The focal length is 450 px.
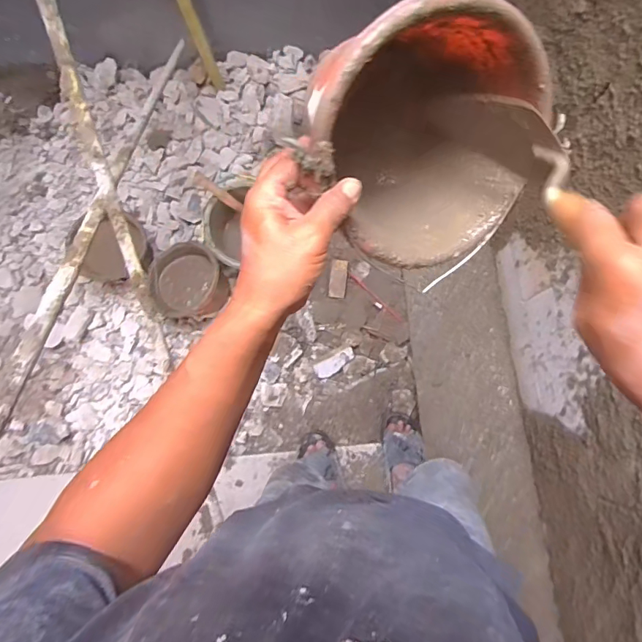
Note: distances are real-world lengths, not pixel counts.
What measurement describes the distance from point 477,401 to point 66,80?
4.321 ft

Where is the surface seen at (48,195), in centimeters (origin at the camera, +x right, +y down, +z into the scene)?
(-98.2, -46.4, 167.8)

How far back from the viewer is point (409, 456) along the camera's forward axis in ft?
4.525

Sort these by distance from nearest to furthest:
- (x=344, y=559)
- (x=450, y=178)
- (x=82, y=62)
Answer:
(x=344, y=559)
(x=450, y=178)
(x=82, y=62)

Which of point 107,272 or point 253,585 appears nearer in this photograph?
point 253,585

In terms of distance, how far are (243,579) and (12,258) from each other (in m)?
1.797

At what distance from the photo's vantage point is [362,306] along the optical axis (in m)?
1.582

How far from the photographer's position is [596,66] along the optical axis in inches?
31.24

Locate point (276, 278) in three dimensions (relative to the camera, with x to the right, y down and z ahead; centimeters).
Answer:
(-3.2, -3.3, 33.5)

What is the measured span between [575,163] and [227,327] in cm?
90.0

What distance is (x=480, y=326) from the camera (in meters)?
1.470

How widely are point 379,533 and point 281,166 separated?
32.1 centimetres

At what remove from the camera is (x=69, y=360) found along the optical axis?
5.312ft

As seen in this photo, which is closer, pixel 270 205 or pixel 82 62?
pixel 270 205

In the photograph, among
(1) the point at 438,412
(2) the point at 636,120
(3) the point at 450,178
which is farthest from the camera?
(1) the point at 438,412

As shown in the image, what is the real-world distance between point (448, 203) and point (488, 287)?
106.3cm

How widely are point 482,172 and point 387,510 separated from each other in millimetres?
372

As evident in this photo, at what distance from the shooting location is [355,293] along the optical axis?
1584mm

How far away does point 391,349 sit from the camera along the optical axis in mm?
1567

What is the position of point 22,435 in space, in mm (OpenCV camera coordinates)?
(-947, 355, 1567)

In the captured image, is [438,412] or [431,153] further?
[438,412]

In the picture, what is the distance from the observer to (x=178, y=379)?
1.182 feet

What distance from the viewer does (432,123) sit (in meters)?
0.490
